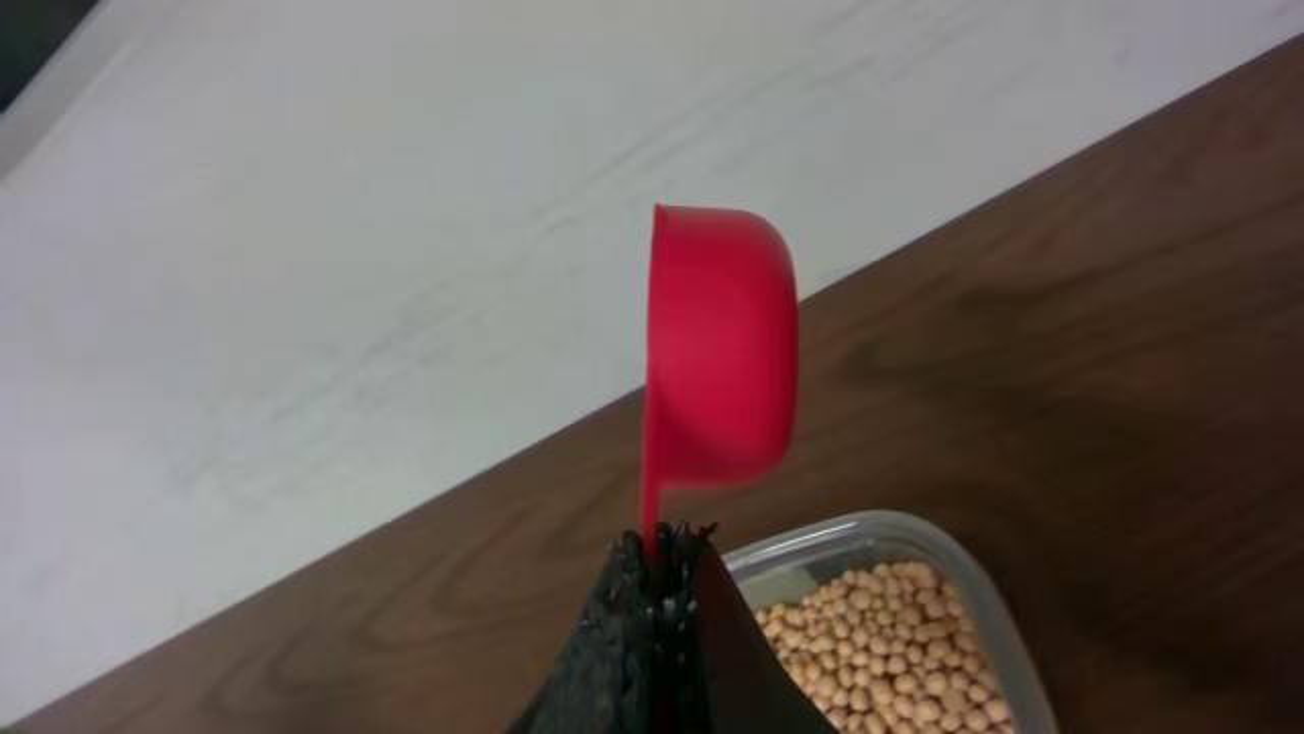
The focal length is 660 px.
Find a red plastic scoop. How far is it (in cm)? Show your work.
Position in the image: (722, 294)
Opposite edges: (648, 372), (795, 377)
Size in the image = sqrt((795 - 648)**2 + (377 - 372)**2) = 147 px
Actual size ~ 2.2 cm
Depth = focal length * actual size / size in the image = 660 * 2.2 / 147 = 9.9 cm
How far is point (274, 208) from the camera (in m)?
0.404
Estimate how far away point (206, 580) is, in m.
0.646
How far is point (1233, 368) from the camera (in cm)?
28.0
